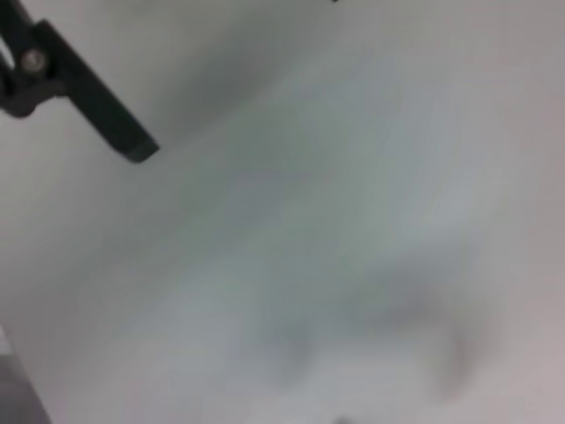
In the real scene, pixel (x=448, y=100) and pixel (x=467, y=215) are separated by 55 millimeters, point to point.
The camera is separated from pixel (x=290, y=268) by 245 millimeters.
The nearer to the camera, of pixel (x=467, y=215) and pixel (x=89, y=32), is pixel (x=467, y=215).
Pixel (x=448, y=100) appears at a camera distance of 248 millimeters.
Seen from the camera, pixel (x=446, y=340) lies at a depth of 232 millimeters.
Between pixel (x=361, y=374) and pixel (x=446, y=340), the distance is 39 millimeters.
